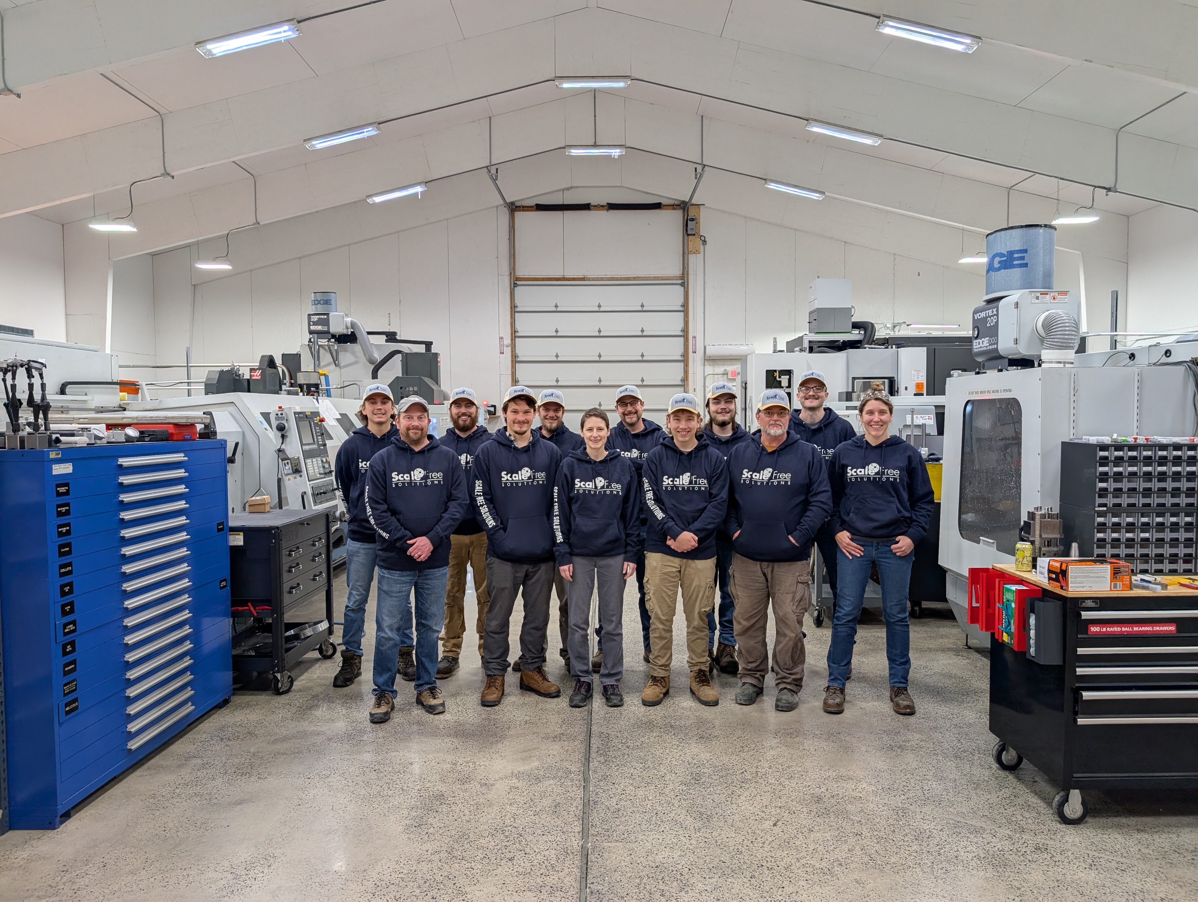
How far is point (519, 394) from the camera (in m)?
4.665
